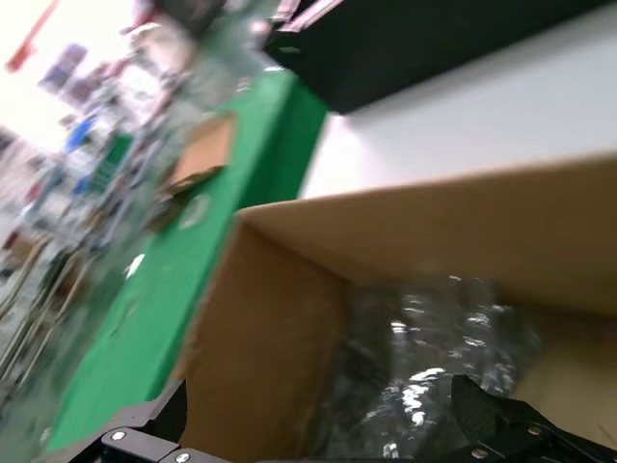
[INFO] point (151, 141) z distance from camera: 258.1 inches
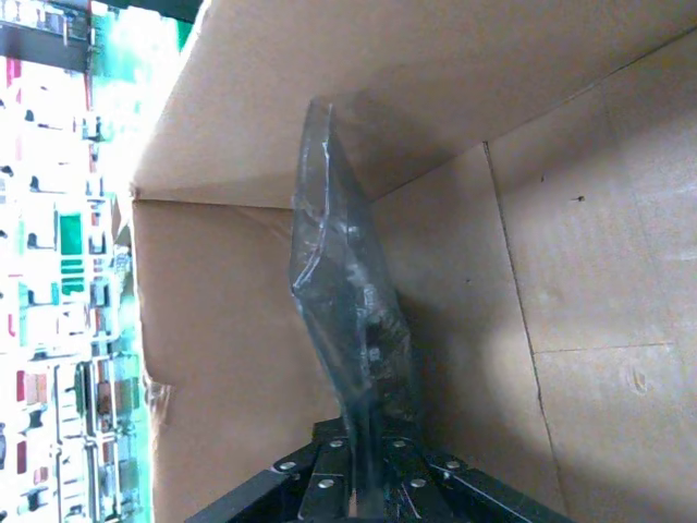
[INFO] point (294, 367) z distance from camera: 10.3 inches
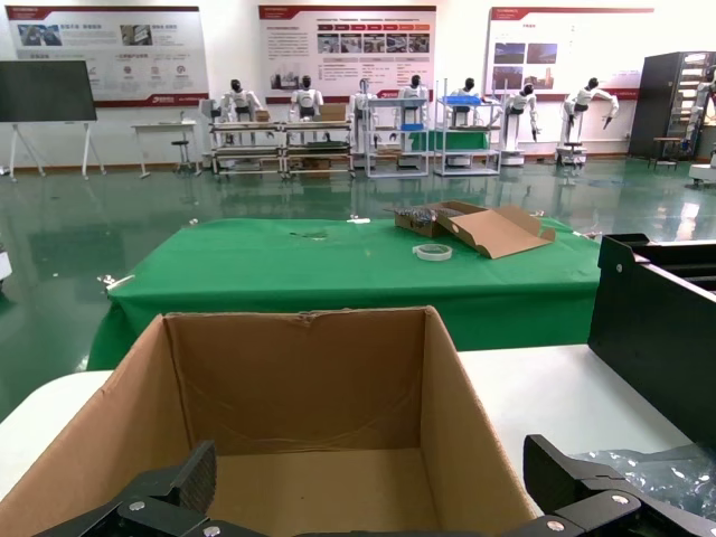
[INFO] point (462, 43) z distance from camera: 284.1 inches
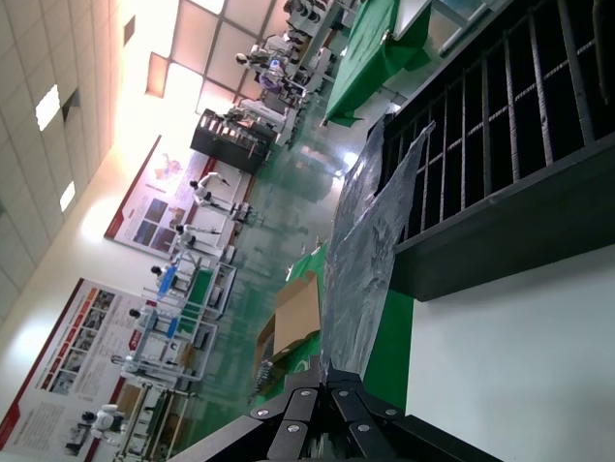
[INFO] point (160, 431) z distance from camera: 217.5 inches
